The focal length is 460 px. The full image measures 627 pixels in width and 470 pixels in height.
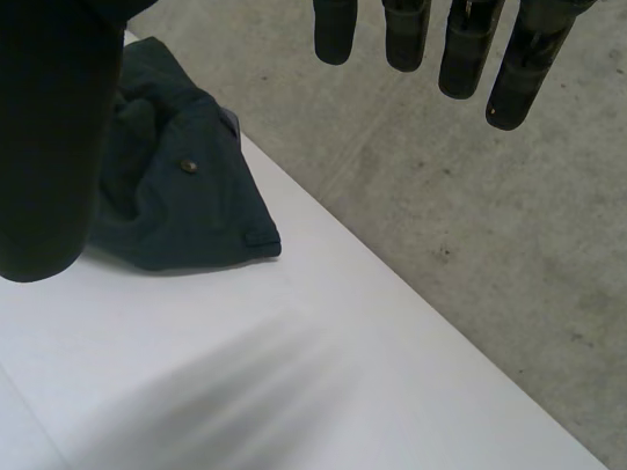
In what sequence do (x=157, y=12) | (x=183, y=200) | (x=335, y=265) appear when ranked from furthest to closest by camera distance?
(x=157, y=12) > (x=335, y=265) > (x=183, y=200)

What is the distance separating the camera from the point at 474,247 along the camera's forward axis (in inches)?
25.69

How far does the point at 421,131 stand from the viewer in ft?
2.19

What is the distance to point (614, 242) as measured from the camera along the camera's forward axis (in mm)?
571

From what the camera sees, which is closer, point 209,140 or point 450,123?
point 209,140

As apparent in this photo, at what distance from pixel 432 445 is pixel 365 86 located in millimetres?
503

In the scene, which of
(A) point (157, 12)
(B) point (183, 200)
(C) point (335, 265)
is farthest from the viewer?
(A) point (157, 12)

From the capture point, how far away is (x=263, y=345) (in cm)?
42.7

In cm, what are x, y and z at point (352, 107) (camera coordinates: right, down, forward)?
(6.2, -20.0, 71.1)

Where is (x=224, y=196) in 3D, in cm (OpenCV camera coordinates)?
(-8.8, -3.9, 45.3)

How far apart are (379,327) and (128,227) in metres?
0.31

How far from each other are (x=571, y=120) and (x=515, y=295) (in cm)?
24.3

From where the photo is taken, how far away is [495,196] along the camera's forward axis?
0.63m

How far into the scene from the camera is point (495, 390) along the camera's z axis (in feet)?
1.94

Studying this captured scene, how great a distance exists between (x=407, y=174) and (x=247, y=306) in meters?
0.35

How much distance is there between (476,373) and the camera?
0.60 meters

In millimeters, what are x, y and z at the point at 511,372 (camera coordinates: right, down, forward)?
(282, 195, 647)

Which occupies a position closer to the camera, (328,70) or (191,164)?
(191,164)

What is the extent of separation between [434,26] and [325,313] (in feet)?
1.42

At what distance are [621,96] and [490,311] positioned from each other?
32.3 cm

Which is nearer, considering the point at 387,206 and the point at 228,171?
the point at 228,171

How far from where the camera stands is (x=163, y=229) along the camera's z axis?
1.315 ft

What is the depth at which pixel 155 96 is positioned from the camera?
0.47m
